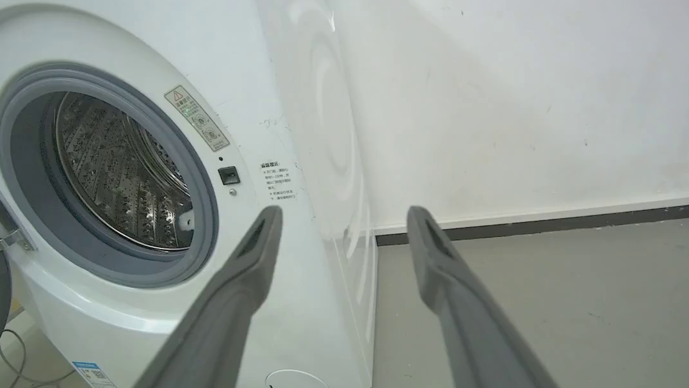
Query: Looking at this photo, what's the depth of the wall at pixel x=538, y=86?
A) 75.2 cm B) 43.0 cm
Result: A) 75.2 cm
Query: Looking at this photo, what's the depth of the point at x=668, y=370?
A) 33.3 cm B) 80.5 cm C) 21.4 cm D) 51.8 cm
Result: D) 51.8 cm
Query: Looking at this photo, what's the depth of the point at x=438, y=107?
A) 80.2 cm B) 22.0 cm C) 11.5 cm D) 42.0 cm
Result: A) 80.2 cm
Query: Looking at this photo, what's the depth of the point at x=33, y=16?
A) 32.3 cm B) 20.2 cm
Result: A) 32.3 cm
Query: Looking at this photo, what's the depth of the point at x=237, y=214?
A) 41.1 cm B) 20.3 cm C) 10.1 cm
Result: A) 41.1 cm
Query: Looking at this photo, what's the depth of the point at x=426, y=14?
A) 71.8 cm B) 46.2 cm
Result: A) 71.8 cm
Query: Camera distance of the point at x=656, y=182?
A) 44.3 cm B) 81.0 cm
Result: B) 81.0 cm
Query: Find the distance between the wall at pixel x=538, y=86 and the point at x=438, y=107.
A) 23.3 cm B) 37.1 cm
Result: A) 23.3 cm
